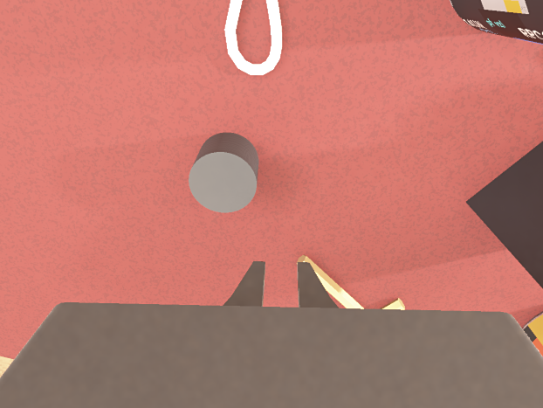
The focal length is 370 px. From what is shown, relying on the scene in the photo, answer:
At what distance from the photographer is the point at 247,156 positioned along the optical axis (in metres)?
0.19

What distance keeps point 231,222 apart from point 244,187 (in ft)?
0.17

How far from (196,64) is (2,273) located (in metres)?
0.21

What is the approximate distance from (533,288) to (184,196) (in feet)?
0.83

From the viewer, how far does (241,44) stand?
188 millimetres

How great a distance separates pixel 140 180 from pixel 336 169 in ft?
0.39

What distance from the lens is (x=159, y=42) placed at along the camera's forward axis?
0.615ft

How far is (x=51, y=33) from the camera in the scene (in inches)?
7.32

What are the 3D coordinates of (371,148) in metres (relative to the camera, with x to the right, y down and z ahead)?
(0.058, -0.032, 0.215)

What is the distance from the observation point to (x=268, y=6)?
176 mm

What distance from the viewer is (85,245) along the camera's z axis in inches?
9.90

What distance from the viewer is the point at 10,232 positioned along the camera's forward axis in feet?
0.81

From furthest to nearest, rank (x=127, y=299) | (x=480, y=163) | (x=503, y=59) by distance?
(x=127, y=299), (x=480, y=163), (x=503, y=59)

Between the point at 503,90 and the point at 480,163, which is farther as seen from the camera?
the point at 480,163

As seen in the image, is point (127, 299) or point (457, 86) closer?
point (457, 86)

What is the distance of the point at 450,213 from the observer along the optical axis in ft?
0.78

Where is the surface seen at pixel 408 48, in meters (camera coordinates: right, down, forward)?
(0.069, -0.078, 0.188)
